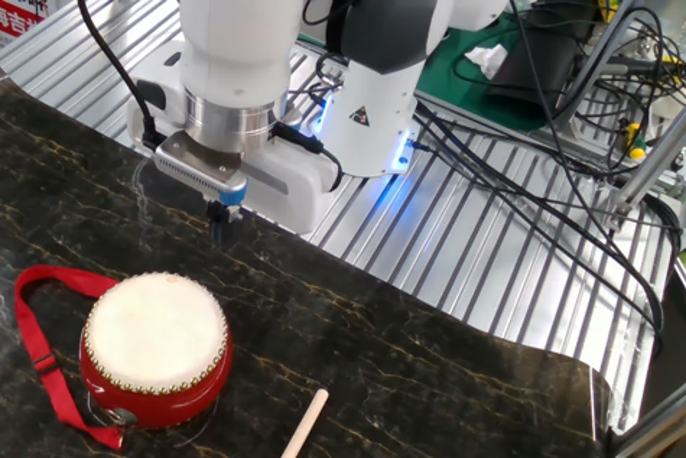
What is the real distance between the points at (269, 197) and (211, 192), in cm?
9.0
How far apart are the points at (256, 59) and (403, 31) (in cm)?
10.8
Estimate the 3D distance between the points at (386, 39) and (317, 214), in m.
0.159
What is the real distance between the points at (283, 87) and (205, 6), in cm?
9.7
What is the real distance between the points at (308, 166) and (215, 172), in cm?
9.3
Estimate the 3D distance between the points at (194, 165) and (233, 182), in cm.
4.2
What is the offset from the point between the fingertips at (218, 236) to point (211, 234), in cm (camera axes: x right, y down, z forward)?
-0.7, -0.1, -1.3
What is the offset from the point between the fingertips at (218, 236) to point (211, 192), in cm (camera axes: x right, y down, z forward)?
-0.4, -4.1, -4.8
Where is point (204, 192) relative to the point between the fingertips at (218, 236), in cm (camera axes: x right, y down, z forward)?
-1.0, -4.0, -5.7
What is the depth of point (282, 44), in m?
0.456
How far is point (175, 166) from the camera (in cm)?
61.1
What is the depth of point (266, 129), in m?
0.519
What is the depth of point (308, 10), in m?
0.490
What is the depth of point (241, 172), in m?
0.569
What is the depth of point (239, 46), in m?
0.445
